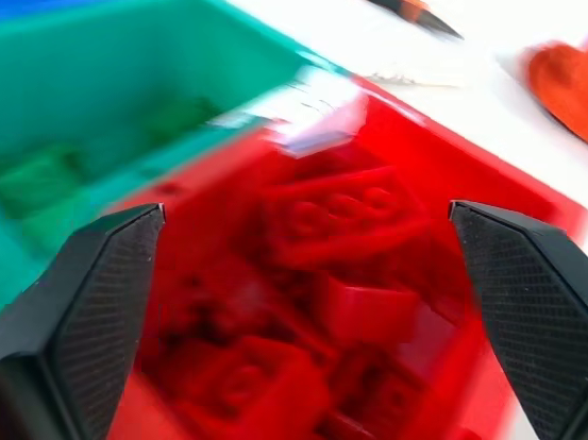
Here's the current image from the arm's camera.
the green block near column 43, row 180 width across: 3.4 cm.
